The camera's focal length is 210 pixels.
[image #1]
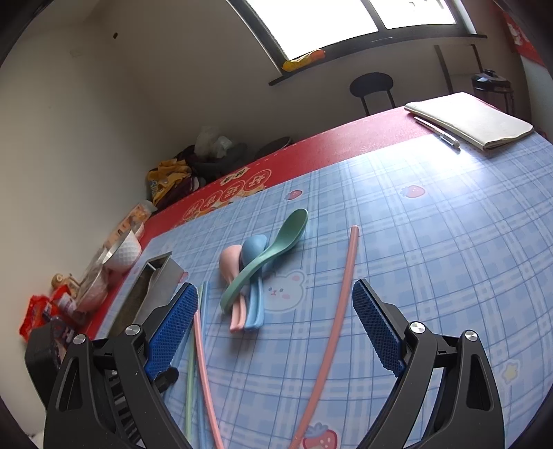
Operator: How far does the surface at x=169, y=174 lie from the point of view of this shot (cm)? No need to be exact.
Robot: The surface at x=169, y=174 sits about 103 cm away.
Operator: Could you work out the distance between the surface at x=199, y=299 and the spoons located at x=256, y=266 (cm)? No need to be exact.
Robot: Approximately 10 cm.
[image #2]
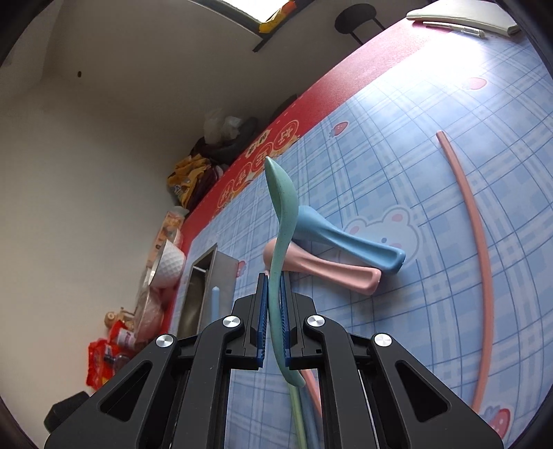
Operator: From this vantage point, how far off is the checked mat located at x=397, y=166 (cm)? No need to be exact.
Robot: It's 14 cm away.
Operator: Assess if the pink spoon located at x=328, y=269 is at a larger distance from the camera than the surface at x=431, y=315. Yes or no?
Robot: yes
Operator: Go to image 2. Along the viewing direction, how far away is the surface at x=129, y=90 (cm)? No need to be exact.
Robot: 95 cm or so.
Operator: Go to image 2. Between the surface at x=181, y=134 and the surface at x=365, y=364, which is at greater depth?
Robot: The surface at x=181, y=134 is farther.
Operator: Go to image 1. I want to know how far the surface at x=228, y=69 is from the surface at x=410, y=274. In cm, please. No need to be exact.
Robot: Straight line: 131 cm.
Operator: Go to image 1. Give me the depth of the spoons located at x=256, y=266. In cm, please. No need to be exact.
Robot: It's about 22 cm away.
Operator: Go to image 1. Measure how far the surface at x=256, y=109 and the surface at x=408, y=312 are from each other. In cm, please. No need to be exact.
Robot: It's about 125 cm.
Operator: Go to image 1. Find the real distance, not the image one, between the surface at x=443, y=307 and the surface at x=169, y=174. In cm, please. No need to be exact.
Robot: Somewhere around 120 cm.
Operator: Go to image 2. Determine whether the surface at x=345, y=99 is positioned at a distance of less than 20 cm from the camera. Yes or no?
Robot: no
